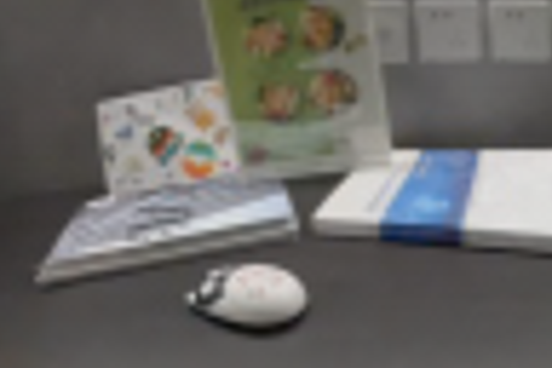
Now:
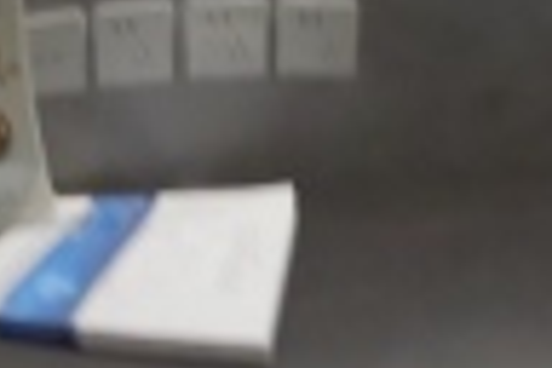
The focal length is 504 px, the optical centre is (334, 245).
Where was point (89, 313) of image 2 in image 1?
[468, 220]
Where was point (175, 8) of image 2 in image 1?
[480, 4]
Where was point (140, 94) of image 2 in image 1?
[454, 70]
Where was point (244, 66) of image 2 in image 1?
[534, 52]
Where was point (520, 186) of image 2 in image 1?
out of view
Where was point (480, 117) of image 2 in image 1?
out of view
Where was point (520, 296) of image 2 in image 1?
out of view
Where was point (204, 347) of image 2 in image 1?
out of view
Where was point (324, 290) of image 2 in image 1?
out of view
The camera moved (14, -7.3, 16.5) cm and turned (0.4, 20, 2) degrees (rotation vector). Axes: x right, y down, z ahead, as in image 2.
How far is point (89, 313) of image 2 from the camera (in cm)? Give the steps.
Match in image 1: (468, 220)
Lens distortion: too large to triangulate
Depth by eye: about 33.9 cm
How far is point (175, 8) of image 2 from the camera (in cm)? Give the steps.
Match in image 1: (480, 4)
Lens distortion: too large to triangulate
Depth by eye: about 48.7 cm
